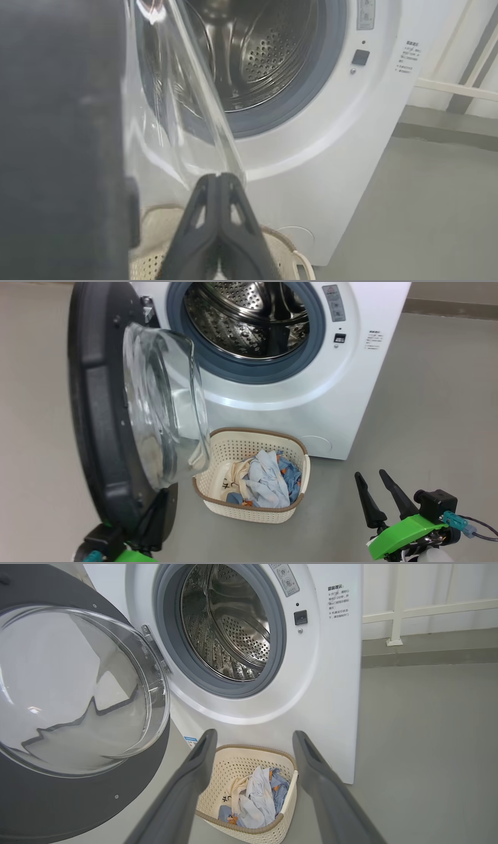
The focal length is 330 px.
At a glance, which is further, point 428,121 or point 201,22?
point 428,121

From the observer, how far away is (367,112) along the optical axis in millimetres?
522

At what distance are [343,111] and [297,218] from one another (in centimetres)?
21.8

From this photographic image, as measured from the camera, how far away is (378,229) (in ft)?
2.866

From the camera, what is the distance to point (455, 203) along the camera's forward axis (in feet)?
3.442

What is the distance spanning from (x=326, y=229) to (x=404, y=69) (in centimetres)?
32.0

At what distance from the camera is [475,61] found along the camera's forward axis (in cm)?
144.8

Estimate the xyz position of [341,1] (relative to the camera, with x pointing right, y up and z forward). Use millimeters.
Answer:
(120, 183, 444)

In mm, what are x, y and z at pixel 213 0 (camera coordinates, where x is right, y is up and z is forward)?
(-76, 300, 707)

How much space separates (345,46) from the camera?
48.1cm

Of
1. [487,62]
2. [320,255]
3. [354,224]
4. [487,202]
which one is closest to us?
[320,255]

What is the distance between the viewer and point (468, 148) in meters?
1.432

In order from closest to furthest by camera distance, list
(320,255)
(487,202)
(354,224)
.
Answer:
(320,255) → (354,224) → (487,202)

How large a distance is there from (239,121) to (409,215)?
2.148ft

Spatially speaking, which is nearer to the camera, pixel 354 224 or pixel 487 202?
pixel 354 224

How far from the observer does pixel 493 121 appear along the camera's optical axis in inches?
60.92

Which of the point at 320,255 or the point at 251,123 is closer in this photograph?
the point at 251,123

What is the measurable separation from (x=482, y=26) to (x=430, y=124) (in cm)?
43.4

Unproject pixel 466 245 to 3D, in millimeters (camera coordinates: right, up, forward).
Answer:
(540, -264, 883)

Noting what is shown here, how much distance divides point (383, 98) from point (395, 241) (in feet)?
1.577

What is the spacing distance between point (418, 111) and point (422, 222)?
28.68 inches

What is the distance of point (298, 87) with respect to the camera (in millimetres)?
509

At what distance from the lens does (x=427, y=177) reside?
3.770ft
